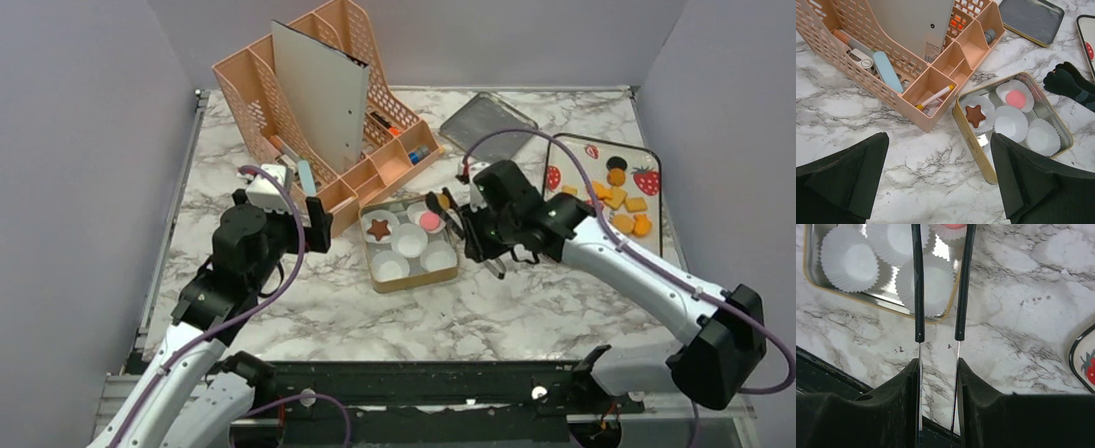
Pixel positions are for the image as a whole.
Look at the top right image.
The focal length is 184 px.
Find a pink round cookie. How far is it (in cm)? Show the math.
Location: (1015, 98)
Edge pixels: (1006, 94), (1025, 102)
Size in the image = sqrt((1025 - 1006)^2 + (102 - 94)^2) = 21 px
Real size: about 4.6 cm
Depth = focal length * real size / size in the image = 184 * 4.6 / 21 = 40.3 cm
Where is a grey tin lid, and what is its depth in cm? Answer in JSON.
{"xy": [1029, 19], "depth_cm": 54.9}
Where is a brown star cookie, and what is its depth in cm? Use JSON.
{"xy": [974, 115], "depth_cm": 38.6}
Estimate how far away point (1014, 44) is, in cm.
50.2
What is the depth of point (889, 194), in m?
0.32
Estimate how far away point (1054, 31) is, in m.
0.54
